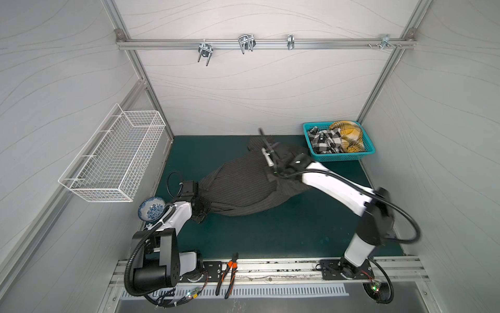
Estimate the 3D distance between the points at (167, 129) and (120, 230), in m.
0.625
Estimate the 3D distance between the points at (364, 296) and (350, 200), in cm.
49.4
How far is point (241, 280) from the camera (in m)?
0.739
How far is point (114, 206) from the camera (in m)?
0.751
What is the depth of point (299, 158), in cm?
61.7
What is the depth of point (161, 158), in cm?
119.1
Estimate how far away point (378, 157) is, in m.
1.040
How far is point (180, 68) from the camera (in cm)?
93.5
